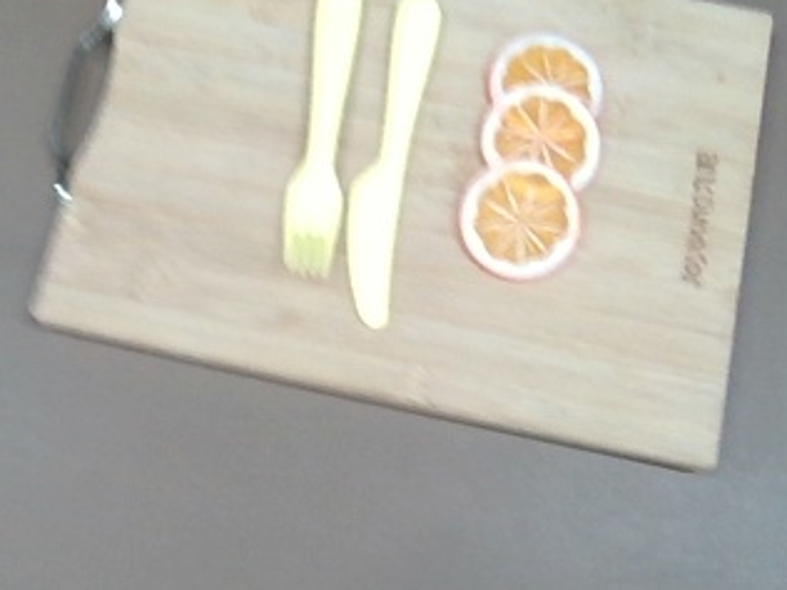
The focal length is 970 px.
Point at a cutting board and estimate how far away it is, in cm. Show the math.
Position in the image: (603, 354)
Edge pixels: (97, 110), (743, 244)
Span in the image = √((743 - 97)² + (244 - 110)²) = 660 px
True span ≈ 32.4 cm
Depth = focal length × true span / span in the image = 970 × 32.4 / 660 = 47.6 cm
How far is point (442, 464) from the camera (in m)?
0.459
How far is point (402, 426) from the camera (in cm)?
46.4
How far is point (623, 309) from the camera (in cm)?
46.0
